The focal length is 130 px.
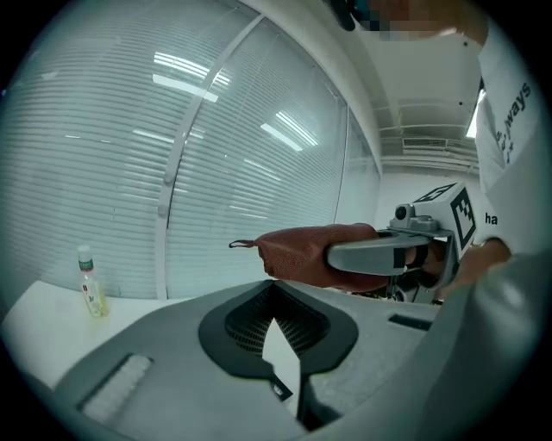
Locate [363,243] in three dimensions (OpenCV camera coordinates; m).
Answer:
(0.083, 0.024, 0.109)

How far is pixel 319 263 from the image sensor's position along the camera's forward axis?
0.405ft

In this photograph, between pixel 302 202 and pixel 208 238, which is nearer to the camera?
pixel 208 238

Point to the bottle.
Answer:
(90, 283)

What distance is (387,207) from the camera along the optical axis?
2.38 meters

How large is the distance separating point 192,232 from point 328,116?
1.12 metres

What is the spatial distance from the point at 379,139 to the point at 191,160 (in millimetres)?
3349

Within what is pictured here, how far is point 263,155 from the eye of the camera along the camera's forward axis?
0.54m

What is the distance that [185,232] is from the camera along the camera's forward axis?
1.304 ft

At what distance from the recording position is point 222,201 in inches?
18.43

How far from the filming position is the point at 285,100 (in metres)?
0.54

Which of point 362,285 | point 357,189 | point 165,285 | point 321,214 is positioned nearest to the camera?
point 362,285

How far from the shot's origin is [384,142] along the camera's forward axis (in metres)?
2.25

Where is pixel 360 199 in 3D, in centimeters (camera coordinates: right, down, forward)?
(105.8, -24.1, 145.1)

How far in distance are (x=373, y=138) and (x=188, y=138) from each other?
263.0cm

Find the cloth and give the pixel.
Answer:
(298, 252)

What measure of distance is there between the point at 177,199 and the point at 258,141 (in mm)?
392

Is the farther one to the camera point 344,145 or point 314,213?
point 344,145

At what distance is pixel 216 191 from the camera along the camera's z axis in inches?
17.49
